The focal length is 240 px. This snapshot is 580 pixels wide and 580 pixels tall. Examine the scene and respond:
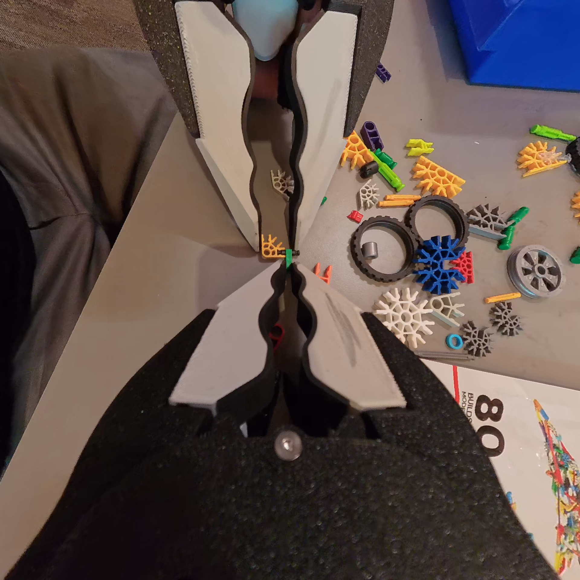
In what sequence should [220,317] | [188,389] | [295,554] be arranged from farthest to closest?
[220,317], [188,389], [295,554]

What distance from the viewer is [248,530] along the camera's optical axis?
4.0 cm

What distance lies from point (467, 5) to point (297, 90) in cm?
19.8

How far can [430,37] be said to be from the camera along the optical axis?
21.1 centimetres

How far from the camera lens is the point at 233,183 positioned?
4.65 inches

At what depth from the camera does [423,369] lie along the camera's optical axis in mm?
73

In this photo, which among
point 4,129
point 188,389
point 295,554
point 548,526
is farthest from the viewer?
point 4,129

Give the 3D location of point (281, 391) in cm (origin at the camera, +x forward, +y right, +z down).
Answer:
(13.8, -0.5, 5.8)

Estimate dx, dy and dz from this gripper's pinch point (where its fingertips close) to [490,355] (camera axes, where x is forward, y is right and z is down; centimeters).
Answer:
(0.5, 12.9, 5.7)

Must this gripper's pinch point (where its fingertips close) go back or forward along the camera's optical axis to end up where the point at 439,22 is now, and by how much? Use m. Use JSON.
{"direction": "forward", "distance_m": 0.063}

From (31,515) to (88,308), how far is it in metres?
0.098

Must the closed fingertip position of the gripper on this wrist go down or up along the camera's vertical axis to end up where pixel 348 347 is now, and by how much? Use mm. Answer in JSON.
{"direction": "down", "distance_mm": 34}

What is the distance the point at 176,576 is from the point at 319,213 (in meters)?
0.164

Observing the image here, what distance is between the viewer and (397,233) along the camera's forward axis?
167mm

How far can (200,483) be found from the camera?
0.046 meters

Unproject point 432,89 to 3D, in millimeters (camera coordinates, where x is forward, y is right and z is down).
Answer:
(199, 117, -164)

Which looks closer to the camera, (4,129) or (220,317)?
(220,317)

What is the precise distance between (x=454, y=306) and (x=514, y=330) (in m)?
0.045

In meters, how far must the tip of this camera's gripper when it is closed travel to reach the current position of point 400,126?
0.144

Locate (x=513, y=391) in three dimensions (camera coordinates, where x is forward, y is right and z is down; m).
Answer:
(0.146, 0.133, 0.061)

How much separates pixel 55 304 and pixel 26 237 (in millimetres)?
67

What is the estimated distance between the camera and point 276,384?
13.8 cm

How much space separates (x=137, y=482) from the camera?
46mm

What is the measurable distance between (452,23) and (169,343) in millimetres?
344

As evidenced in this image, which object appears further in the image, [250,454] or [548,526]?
[548,526]

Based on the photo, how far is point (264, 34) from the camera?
109mm

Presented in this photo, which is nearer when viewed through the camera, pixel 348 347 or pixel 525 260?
pixel 348 347
